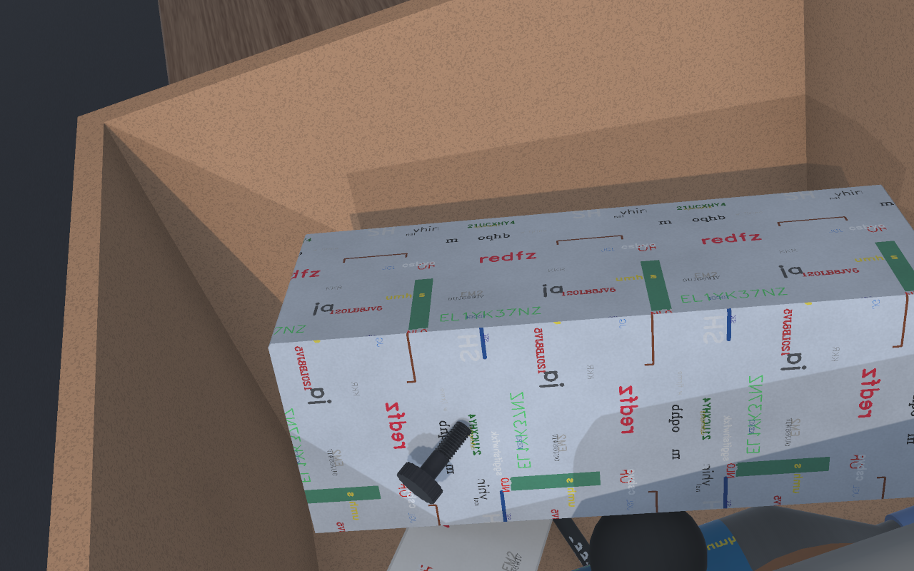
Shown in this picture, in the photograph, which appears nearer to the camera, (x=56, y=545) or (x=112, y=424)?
(x=56, y=545)

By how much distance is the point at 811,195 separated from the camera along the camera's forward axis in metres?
0.357

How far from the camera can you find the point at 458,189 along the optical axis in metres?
0.453

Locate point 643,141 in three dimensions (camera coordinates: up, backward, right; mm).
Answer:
(63, -460, 82)

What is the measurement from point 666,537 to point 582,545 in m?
0.122

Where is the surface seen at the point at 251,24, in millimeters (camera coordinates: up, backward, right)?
(223, -898, -176)

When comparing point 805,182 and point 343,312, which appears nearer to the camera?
point 343,312

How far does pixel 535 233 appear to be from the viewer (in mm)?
356

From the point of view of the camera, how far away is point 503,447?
0.334m

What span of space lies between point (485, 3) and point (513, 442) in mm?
171

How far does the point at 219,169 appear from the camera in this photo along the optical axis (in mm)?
419

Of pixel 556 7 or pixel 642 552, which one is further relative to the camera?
pixel 556 7

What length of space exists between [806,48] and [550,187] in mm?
123

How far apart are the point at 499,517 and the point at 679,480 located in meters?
0.060

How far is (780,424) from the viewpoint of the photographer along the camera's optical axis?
1.066 ft

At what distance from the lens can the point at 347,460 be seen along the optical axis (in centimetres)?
33.9

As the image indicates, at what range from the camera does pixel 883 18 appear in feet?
1.217
